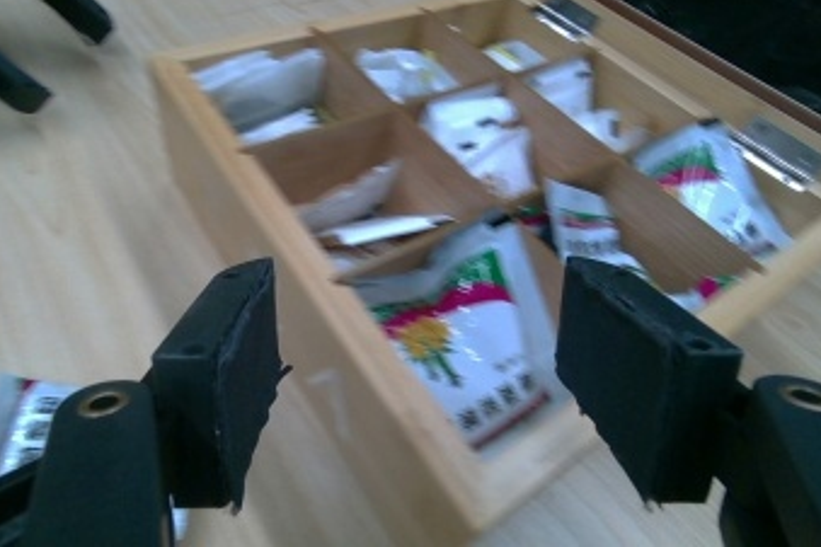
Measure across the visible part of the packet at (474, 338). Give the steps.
Physical size ≈ 6.7 cm
Edges: (433, 252), (515, 422)
Size in pixels = √((515 − 433)² + (422 − 252)²) = 189 px
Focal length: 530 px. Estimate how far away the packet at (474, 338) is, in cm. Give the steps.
Distance from the camera = focal length × physical size / size in pixels = 530 × 6.7 / 189 = 18.8 cm
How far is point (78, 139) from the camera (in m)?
0.300
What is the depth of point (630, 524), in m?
0.202
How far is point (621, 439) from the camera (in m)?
0.080
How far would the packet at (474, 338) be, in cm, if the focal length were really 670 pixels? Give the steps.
Distance from the camera = focal length × physical size / size in pixels = 670 × 6.7 / 189 = 23.8 cm
